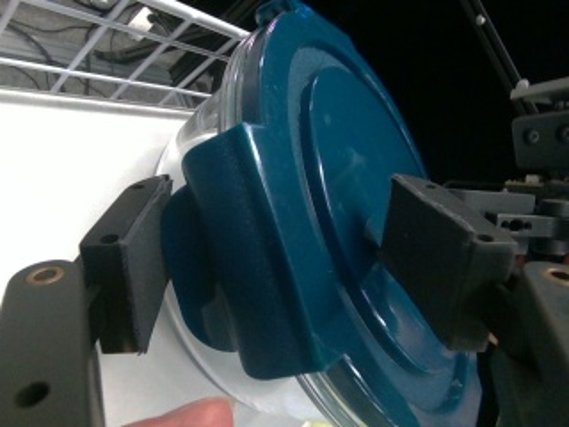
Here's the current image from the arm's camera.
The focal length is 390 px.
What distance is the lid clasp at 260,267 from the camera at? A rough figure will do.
7 cm
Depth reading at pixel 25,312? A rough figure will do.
6 cm
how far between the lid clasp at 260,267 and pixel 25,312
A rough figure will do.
4 cm
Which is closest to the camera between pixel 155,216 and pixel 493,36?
pixel 155,216
